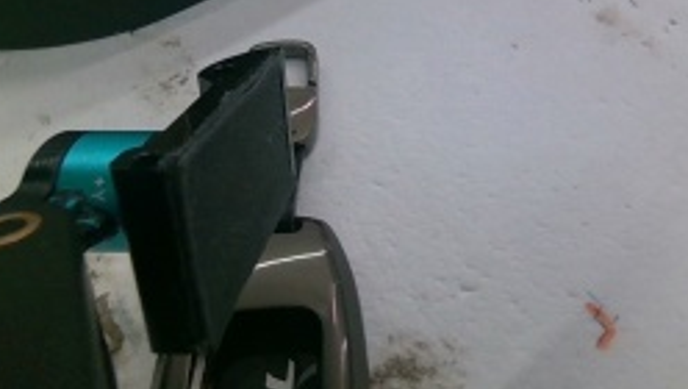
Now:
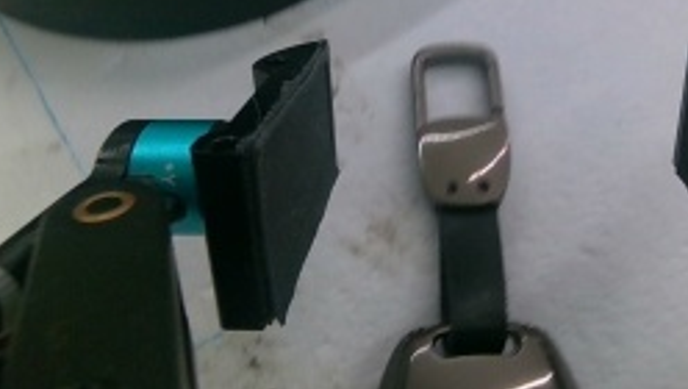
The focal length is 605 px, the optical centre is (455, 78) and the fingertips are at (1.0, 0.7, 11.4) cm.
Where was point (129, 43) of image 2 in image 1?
[11, 51]
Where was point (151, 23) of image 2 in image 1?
[31, 31]
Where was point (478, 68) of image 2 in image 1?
[302, 59]
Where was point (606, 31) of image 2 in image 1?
[409, 33]
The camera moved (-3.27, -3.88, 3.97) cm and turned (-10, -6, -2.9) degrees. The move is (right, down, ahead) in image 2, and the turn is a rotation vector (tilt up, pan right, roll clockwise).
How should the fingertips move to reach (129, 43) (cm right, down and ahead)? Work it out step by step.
In image 1: (11, 51)
Lens distortion: small
Corrected for the turn = (11, 51) rotated by (10, 6, 2.9) degrees = (97, -71)
Parallax in y = -71 - 43 = -114 px
Pixels from centre = -71 - 78 = -149 px
Depth = (focal length * move down - pixels from centre * move ahead) / parallax = (605 * (-3.88) - (-149) * 3.97) / (-114) = (-2347.4 - (-591.53)) / (-114) = -1755.87 / (-114) = 15.4 cm
Right of the camera = (x - centre x) * depth / focal length = (129 - 455) * 15.4 / 605 = -8.3 cm
Down from the camera = (y - centre y) * depth / focal length = (43 - 78) * 15.4 / 605 = -0.9 cm
Offset = (right, down, depth) - fingertips = (-8.3, -0.9, 15.4) - (1.0, 0.7, 11.4) = (-9.3, -1.6, 4.0) cm
Would the fingertips close on that exact spot? no
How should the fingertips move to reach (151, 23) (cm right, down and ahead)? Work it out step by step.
In image 1: (31, 31)
Lens distortion: small
Corrected for the turn = (31, 31) rotated by (10, 6, 2.9) degrees = (113, -91)
Parallax in y = -91 - 23 = -114 px
Pixels from centre = -91 - 78 = -169 px
Depth = (focal length * move down - pixels from centre * move ahead) / parallax = (605 * (-3.88) - (-169) * 3.97) / (-114) = (-2347.4 - (-670.93)) / (-114) = -1676.47 / (-114) = 14.7 cm
Right of the camera = (x - centre x) * depth / focal length = (151 - 455) * 14.7 / 605 = -7.4 cm
Down from the camera = (y - centre y) * depth / focal length = (23 - 78) * 14.7 / 605 = -1.3 cm
Offset = (right, down, depth) - fingertips = (-7.4, -1.3, 14.7) - (1.0, 0.7, 11.4) = (-8.4, -2.0, 3.3) cm
Would the fingertips close on that exact spot? no
